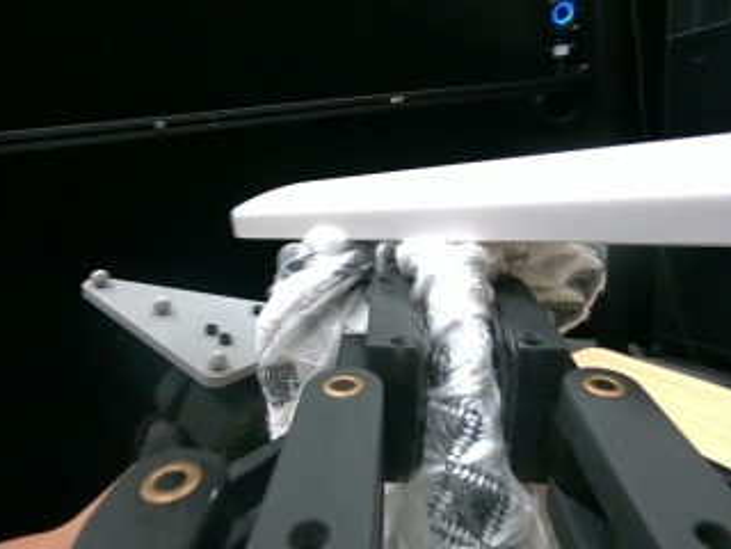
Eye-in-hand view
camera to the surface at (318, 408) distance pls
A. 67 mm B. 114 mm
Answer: A
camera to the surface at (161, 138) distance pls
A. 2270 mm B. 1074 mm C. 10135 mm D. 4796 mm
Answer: B
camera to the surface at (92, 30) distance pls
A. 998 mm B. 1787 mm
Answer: A
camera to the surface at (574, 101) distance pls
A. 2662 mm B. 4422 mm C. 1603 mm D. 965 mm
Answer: C
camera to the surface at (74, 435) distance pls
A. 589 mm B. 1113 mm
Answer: B
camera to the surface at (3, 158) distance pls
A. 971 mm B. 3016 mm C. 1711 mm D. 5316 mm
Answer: A
